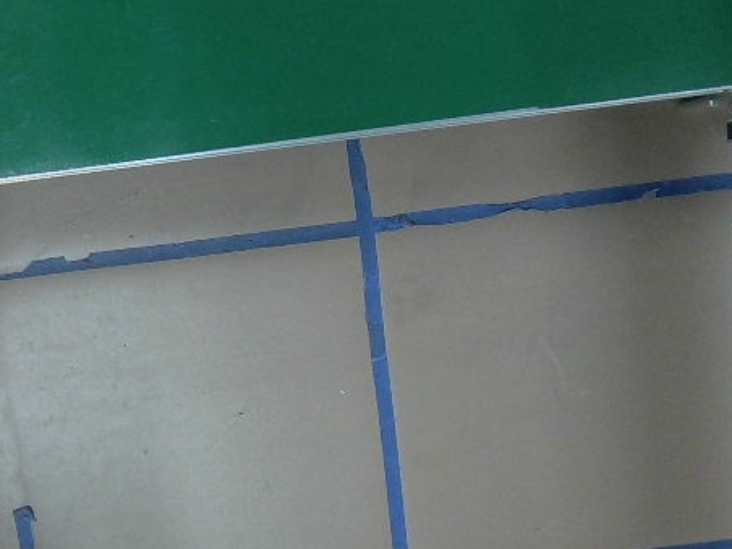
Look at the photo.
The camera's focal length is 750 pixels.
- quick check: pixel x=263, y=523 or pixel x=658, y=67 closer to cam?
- pixel x=658, y=67
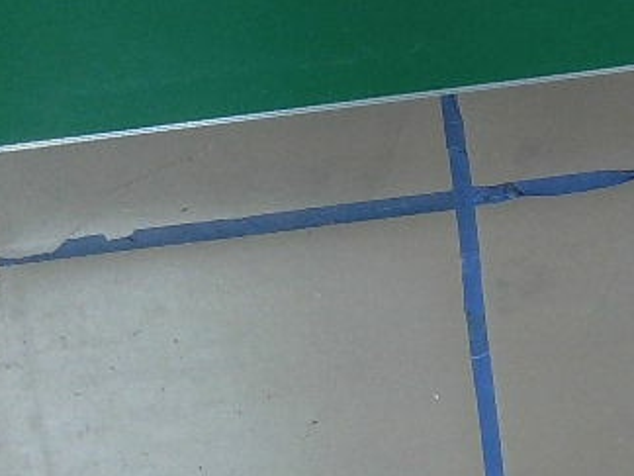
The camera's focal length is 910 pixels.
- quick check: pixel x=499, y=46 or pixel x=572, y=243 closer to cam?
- pixel x=499, y=46
